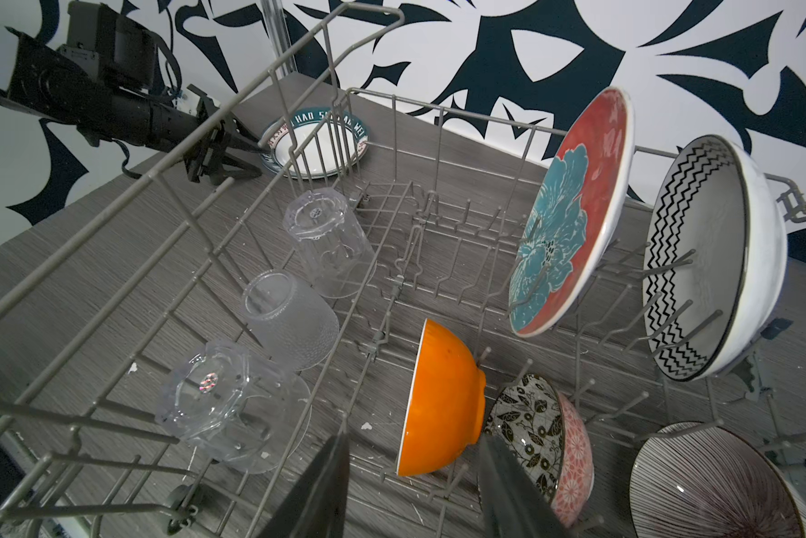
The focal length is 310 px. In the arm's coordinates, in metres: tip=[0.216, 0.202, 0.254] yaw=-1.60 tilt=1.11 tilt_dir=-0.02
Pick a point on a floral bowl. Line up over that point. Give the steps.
Floral bowl: at (534, 424)
Where the gripper would land: (425, 498)
Offset right in the picture: about 0.089 m
Offset up in the picture: about 0.044 m
Picture right, in the arm's axes = (cos(yaw), sin(yaw)) = (cos(-1.60), sin(-1.60)) = (-0.029, -1.000)
Picture up, in the arm's axes = (-sin(yaw), cos(yaw)) = (1.000, -0.029)
Move = offset right * picture right + offset up * picture up = 0.089 * (-0.029, -1.000) + 0.044 * (1.000, -0.029) = (0.041, -0.090) m
Target = tip + move = (0.216, 0.202) + (0.041, -0.090) = (0.257, 0.112) m
Length of the move = sqrt(0.041^2 + (-0.090)^2) = 0.099 m
Already lined up (within 0.02 m)? 0.099 >= 0.02, so no
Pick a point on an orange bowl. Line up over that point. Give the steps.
Orange bowl: at (439, 397)
Where the gripper would land: (425, 498)
Offset right in the picture: about 0.010 m
Offset up in the picture: about 0.046 m
Picture right, in the arm's axes = (cos(yaw), sin(yaw)) = (cos(-1.60), sin(-1.60)) = (-0.029, -1.000)
Picture up, in the arm's axes = (-sin(yaw), cos(yaw)) = (1.000, -0.029)
Move = offset right * picture right + offset up * picture up = 0.010 * (-0.029, -1.000) + 0.046 * (1.000, -0.029) = (0.046, -0.011) m
Target = tip + move = (0.216, 0.202) + (0.046, -0.011) = (0.262, 0.191) m
Length of the move = sqrt(0.046^2 + (-0.011)^2) = 0.047 m
Already lined up (within 0.02 m)? 0.047 >= 0.02, so no
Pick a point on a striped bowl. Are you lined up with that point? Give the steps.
Striped bowl: at (708, 486)
Where the gripper would land: (425, 498)
Offset right in the picture: about 0.233 m
Offset up in the picture: about 0.008 m
Picture right, in the arm's axes = (cos(yaw), sin(yaw)) = (cos(-1.60), sin(-1.60)) = (-0.029, -1.000)
Picture up, in the arm's axes = (-sin(yaw), cos(yaw)) = (1.000, -0.029)
Move = offset right * picture right + offset up * picture up = 0.233 * (-0.029, -1.000) + 0.008 * (1.000, -0.029) = (0.001, -0.233) m
Target = tip + move = (0.216, 0.202) + (0.001, -0.233) = (0.217, -0.031) m
Length of the move = sqrt(0.001^2 + (-0.233)^2) = 0.233 m
Lined up (within 0.02 m)? 0.233 >= 0.02, so no
